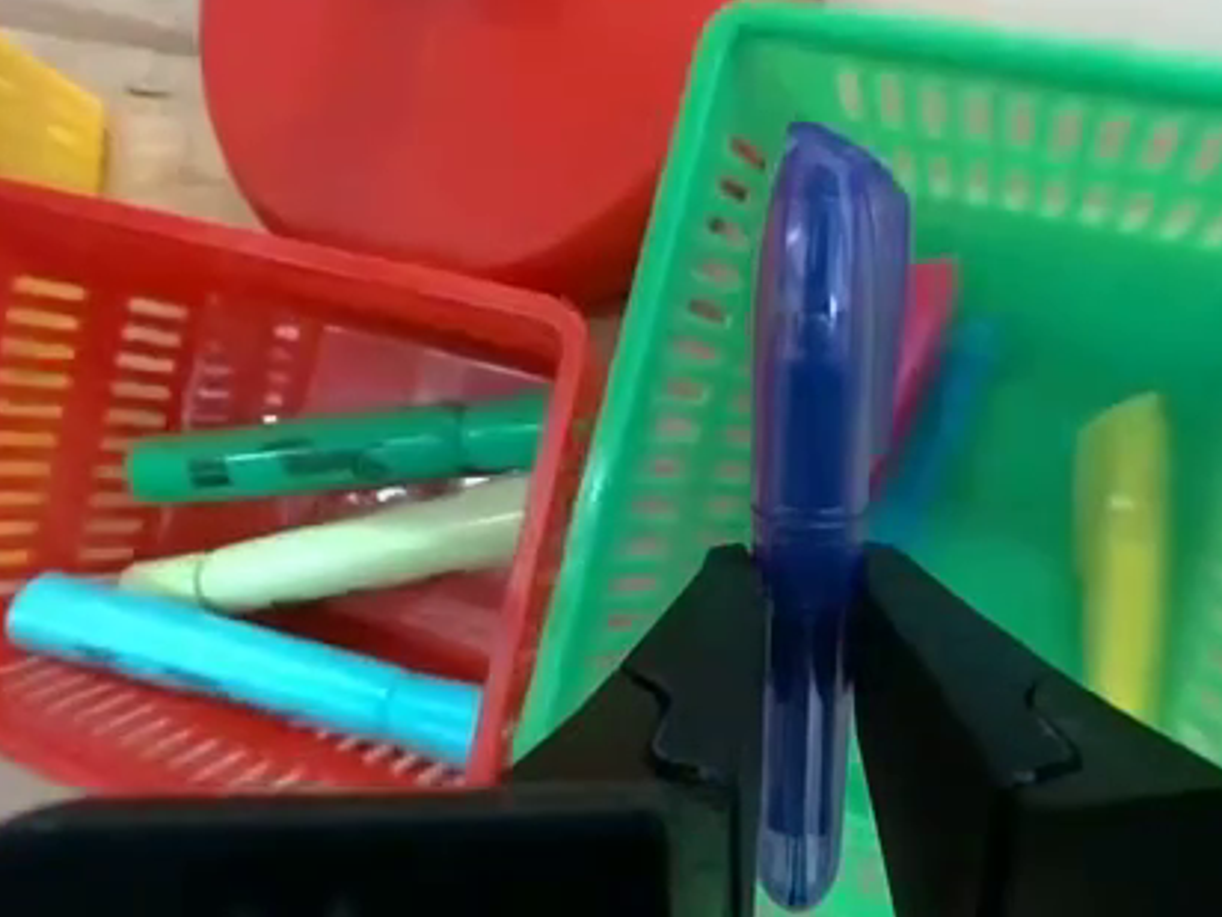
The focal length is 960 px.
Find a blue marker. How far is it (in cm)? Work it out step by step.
Position in the image: (152, 639)
Endpoints: (233, 699), (253, 627)
Span in the image = √((253 - 233)² + (699 - 627)²) = 75 px
Real span ≈ 1.6 cm
Depth = focal length × real span / span in the image = 960 × 1.6 / 75 = 20.5 cm
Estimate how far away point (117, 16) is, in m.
0.272
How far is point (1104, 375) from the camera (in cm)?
18.0
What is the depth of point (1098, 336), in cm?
18.0
